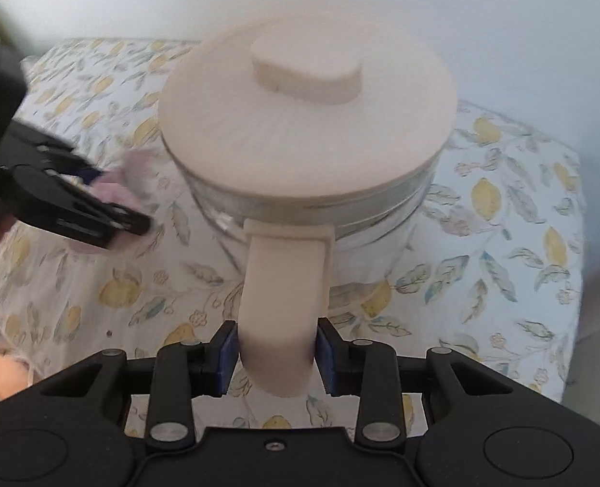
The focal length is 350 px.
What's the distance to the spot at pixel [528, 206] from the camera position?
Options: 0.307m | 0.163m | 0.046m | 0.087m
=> 0.307m
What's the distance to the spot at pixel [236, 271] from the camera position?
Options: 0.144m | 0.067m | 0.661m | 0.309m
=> 0.309m
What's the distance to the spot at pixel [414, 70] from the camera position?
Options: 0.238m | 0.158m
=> 0.158m
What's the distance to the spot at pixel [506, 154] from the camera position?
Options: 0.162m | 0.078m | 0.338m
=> 0.338m
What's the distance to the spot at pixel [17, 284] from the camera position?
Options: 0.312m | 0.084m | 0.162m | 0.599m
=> 0.312m
